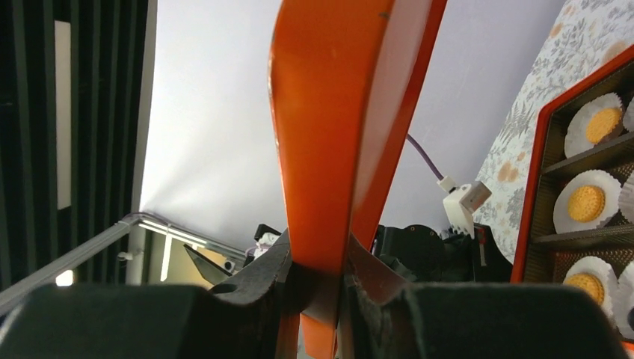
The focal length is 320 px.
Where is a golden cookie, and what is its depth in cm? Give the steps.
Position in the image: (586, 201)
Edges: (586, 185), (586, 221)
Size in pixels = 221 - 185 = 36 px
Physical size ≈ 4.5 cm
Depth = focal length × physical size / size in pixels = 320 × 4.5 / 36 = 40.0 cm
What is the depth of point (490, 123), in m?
0.784
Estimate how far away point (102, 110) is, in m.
2.241
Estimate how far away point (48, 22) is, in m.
1.659
